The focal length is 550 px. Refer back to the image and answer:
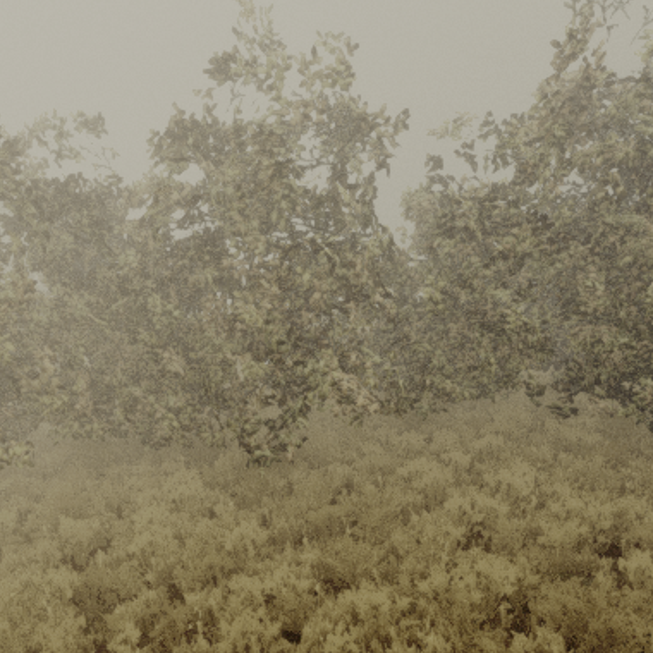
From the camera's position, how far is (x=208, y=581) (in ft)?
21.8

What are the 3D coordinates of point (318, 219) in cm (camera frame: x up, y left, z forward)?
(166, 19, 917)

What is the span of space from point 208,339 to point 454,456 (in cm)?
460

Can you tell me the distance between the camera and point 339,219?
8.95m

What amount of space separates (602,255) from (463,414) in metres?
4.04

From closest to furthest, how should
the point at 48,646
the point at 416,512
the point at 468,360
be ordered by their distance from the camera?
the point at 48,646 < the point at 416,512 < the point at 468,360

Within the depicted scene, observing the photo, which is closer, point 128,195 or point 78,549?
point 78,549

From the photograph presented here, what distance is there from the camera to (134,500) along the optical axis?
8.51 meters

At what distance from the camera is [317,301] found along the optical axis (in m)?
8.59

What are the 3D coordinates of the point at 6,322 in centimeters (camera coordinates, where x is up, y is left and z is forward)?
(7, 548, 883)

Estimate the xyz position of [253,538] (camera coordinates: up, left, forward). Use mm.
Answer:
(-2853, 986, 6995)

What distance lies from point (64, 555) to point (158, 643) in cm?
292

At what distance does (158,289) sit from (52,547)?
490 cm

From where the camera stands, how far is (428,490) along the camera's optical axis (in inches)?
319

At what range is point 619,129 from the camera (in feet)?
29.7

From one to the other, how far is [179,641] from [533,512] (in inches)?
192

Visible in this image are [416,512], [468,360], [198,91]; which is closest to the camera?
[416,512]

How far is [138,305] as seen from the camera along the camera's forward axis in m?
9.68

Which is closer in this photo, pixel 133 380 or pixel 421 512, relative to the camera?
pixel 421 512

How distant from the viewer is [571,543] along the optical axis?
660cm

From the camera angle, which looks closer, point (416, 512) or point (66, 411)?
point (416, 512)

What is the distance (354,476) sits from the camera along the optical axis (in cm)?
905

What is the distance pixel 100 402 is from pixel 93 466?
1364 mm
